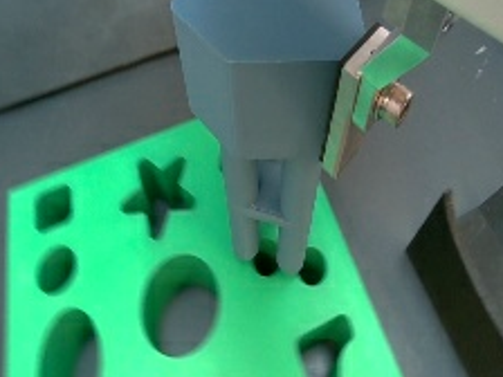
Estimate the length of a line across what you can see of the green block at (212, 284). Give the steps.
Real size ~ 24.6 cm
Edge pixels: (7, 284), (360, 284)
Apparent size = 360 - 7 = 353 px
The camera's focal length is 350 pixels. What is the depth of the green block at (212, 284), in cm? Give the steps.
Distance from the camera = focal length * real size / apparent size = 350 * 24.6 / 353 = 24.4 cm
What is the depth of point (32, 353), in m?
0.224
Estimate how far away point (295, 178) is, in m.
0.166
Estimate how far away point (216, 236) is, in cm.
25.9
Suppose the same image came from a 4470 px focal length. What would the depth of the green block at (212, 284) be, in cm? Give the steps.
Distance from the camera = focal length * real size / apparent size = 4470 * 24.6 / 353 = 311.5 cm
